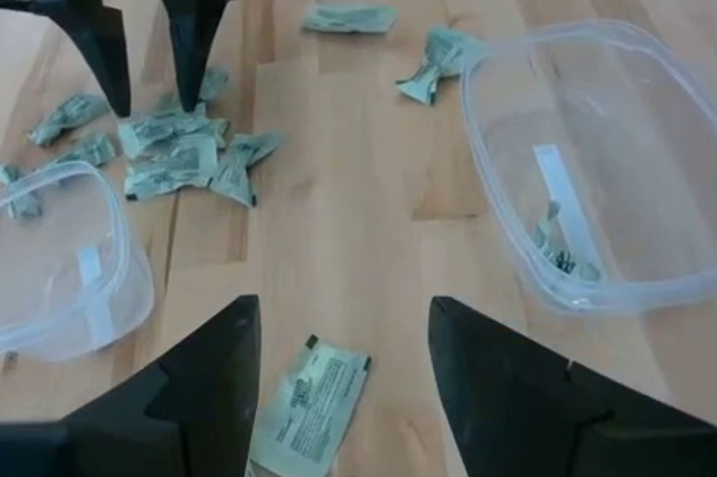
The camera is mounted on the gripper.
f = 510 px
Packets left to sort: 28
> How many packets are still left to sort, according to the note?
28 packets
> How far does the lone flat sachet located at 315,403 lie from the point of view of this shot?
About 22.2cm from the camera.
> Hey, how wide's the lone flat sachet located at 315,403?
Roughly 3.5cm.
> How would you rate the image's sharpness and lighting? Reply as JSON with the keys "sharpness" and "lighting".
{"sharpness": "somewhat soft", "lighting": "bright enough to see the scene clearly"}
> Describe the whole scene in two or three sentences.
A wooden surface holds two clear plastic containers, one on the left and one on the right, with pale green printed packets scattered around them. Most of the packets look crumpled or twisted, while a flatter one lies near the bottom between two dark gripper jaws. Another pair of dark pointed jaws reaches in from the top left.
